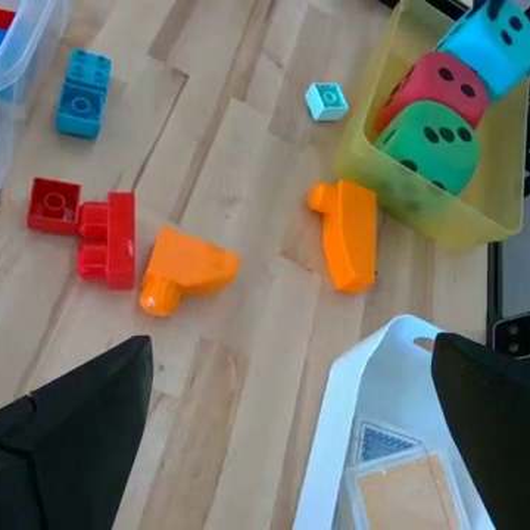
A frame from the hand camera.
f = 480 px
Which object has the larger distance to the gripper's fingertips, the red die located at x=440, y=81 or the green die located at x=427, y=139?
the red die

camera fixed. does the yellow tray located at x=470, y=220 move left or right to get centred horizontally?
left

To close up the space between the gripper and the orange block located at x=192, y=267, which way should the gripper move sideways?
left

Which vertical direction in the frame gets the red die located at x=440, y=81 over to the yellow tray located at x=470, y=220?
down

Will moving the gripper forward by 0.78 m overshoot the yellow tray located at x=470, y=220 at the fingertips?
yes

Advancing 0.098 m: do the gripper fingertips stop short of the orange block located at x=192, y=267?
yes

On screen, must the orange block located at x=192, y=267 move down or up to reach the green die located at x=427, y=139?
up

